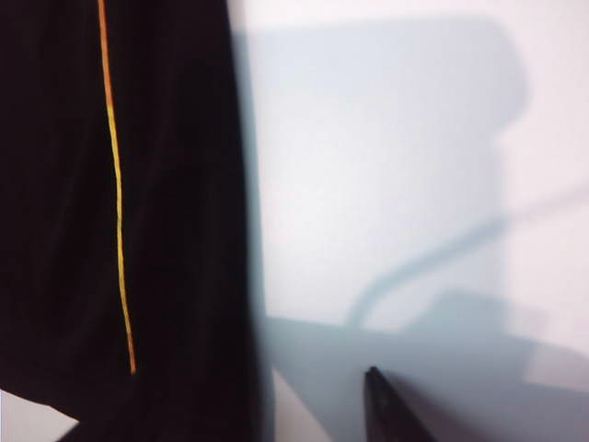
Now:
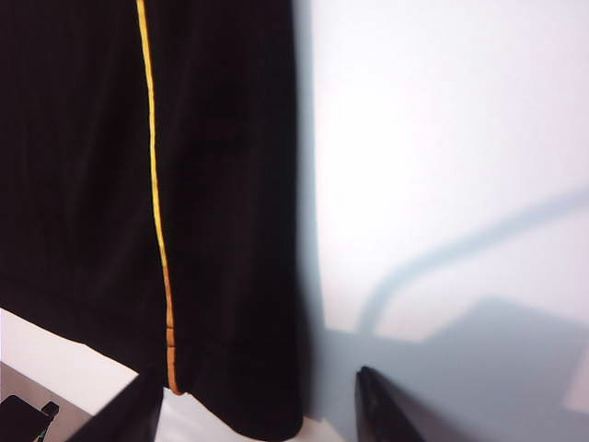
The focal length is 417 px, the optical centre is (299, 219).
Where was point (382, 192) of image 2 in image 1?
[317, 268]
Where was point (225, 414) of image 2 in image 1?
out of view
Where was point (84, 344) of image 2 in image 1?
[47, 406]
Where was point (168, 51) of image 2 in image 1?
[135, 145]
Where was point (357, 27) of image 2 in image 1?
[291, 137]
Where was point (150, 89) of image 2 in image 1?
[117, 175]
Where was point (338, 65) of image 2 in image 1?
[278, 166]
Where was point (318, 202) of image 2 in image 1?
[266, 274]
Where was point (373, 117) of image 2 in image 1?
[307, 207]
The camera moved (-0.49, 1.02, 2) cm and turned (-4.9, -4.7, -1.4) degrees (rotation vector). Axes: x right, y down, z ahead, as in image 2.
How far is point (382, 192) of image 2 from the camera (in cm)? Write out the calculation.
Same point in image 1: (317, 268)
Lens distortion: small
With the camera's turn undone = (317, 268) rotated by (4.9, 4.7, 1.4) degrees = (350, 233)
Shift in y = 233 − 192 = 41 px
Pixels from centre = 233 − 219 = 14 px
Depth = (focal length × move down − pixels from centre × move ahead) / shift = (417 × 1.02 − 14 × 2) / 41 = (425.34 − 28) / 41 = 397.34 / 41 = 9.7 cm
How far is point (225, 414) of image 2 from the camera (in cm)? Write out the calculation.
Same point in image 1: out of view, so can't triangulate
Estimated depth ≈ 13.5 cm
